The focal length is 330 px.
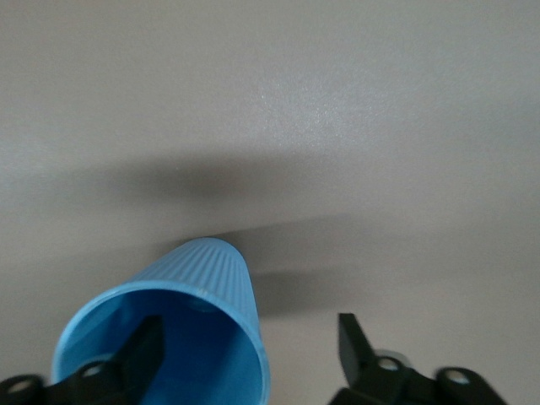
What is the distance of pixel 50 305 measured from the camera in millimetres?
234

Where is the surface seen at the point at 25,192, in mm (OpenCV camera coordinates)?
(-168, -8, 220)

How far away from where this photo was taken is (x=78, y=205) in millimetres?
222

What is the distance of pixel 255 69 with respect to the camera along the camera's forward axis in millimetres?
209

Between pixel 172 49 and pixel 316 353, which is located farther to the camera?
pixel 316 353

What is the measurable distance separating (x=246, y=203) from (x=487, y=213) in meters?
0.169

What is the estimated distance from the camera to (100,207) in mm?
223

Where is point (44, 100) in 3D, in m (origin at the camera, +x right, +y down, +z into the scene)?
(-0.148, -0.067, 0.210)

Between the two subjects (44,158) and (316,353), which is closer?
(44,158)

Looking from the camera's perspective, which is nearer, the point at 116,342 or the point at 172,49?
the point at 116,342

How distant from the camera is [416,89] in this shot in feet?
0.697

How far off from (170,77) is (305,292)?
0.566 feet

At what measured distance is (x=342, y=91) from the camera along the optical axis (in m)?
0.212

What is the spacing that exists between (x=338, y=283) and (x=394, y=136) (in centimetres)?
11.0

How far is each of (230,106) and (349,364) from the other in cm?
16.3

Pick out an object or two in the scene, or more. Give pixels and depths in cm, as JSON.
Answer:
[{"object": "cup", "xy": [207, 265], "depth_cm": 15.5}]

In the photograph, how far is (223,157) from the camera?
0.218m

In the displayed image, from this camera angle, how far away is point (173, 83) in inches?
8.25
